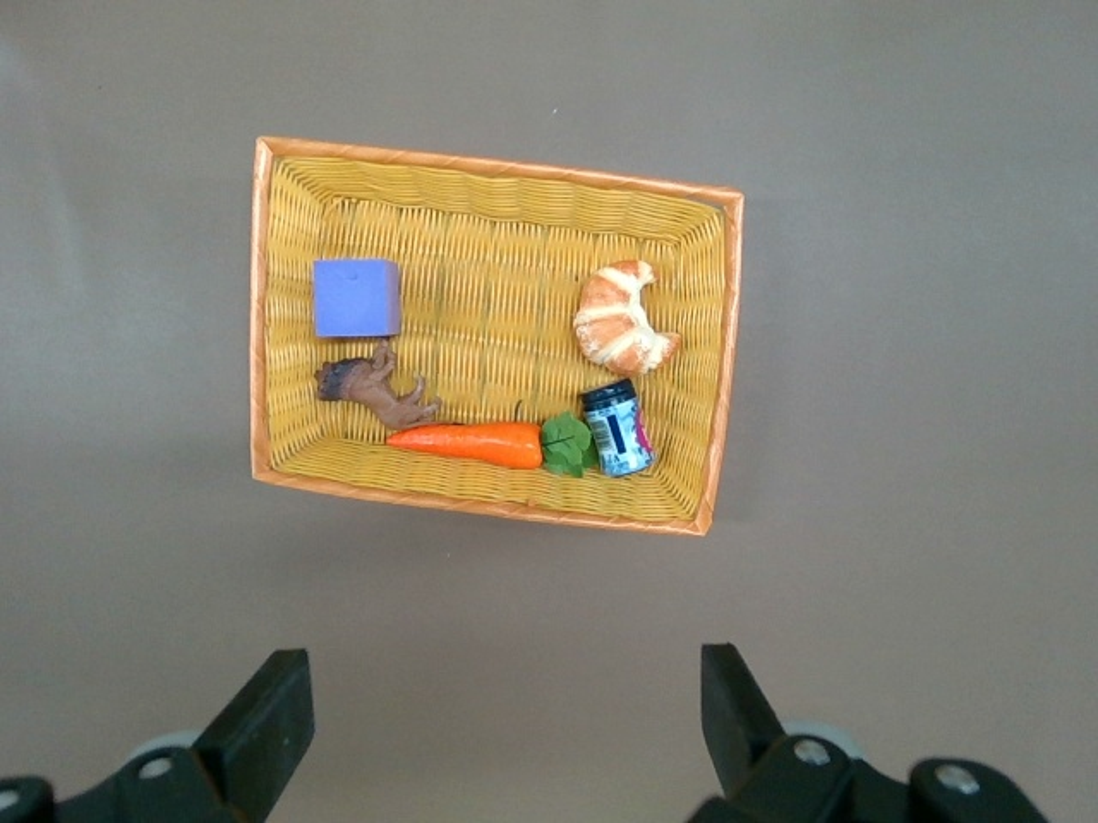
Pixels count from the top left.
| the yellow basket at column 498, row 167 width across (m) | 0.40 |
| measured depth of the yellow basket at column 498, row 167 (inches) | 21 |
